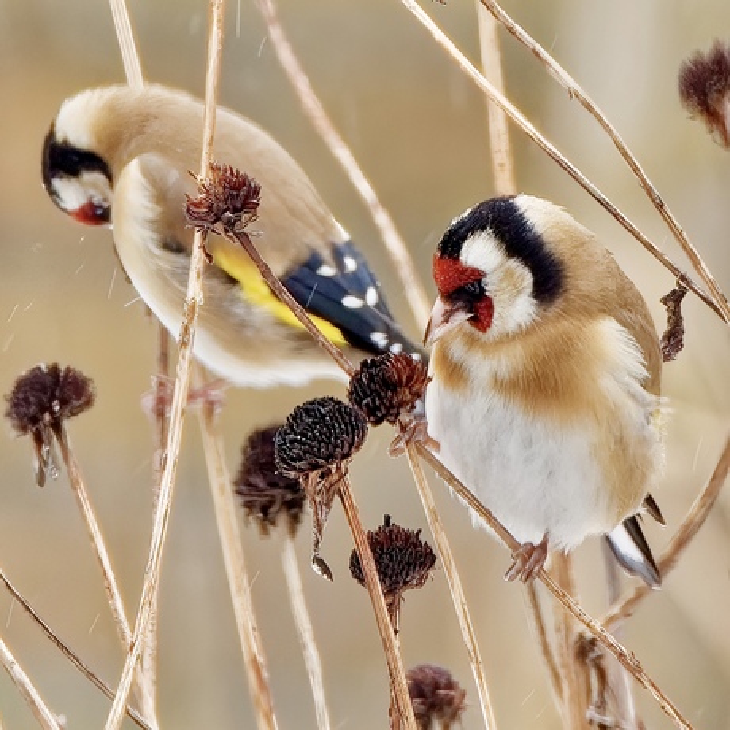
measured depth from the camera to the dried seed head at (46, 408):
46.3cm
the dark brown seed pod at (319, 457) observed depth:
37.5cm
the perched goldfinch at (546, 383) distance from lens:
46.7cm
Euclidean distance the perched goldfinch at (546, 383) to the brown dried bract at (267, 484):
7.9cm
